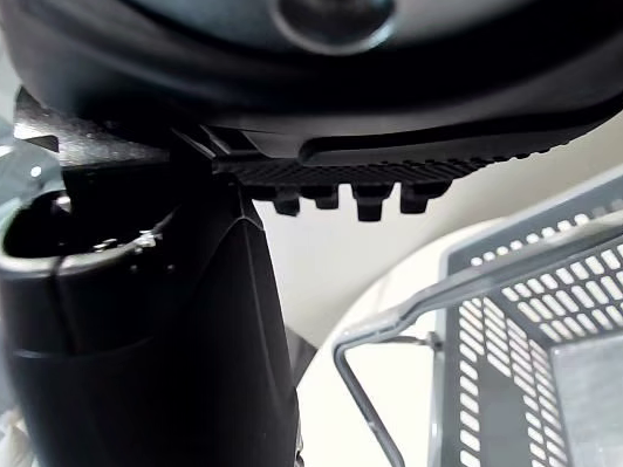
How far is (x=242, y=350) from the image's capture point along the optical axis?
0.07 metres

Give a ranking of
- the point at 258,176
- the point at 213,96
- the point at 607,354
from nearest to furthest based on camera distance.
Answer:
the point at 213,96
the point at 258,176
the point at 607,354

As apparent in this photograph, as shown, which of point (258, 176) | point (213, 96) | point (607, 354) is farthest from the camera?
point (607, 354)

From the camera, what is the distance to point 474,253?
332 millimetres

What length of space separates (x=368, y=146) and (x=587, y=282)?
38.5 centimetres

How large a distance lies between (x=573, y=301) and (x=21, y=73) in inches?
17.17

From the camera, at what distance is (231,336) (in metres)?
0.07

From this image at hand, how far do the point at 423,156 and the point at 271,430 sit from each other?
65mm

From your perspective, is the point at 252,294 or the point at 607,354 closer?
the point at 252,294

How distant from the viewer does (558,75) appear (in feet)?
0.16

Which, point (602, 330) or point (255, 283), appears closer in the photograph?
point (255, 283)

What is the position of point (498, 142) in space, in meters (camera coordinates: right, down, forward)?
(0.034, -0.017, 0.064)

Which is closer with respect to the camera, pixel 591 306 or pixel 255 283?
pixel 255 283

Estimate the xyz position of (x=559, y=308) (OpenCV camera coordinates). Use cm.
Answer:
(25.0, 7.6, 35.9)

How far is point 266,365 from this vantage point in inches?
2.92

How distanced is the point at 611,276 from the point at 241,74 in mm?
410

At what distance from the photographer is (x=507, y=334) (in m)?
0.37

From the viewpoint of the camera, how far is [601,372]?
1.039 feet

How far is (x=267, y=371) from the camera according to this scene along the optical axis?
2.93 inches

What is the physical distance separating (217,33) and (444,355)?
1.108ft

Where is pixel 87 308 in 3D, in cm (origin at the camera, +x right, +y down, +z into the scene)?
(-3.0, 1.0, 4.8)

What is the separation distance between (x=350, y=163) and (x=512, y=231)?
294 millimetres

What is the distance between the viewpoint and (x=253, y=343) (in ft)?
0.23
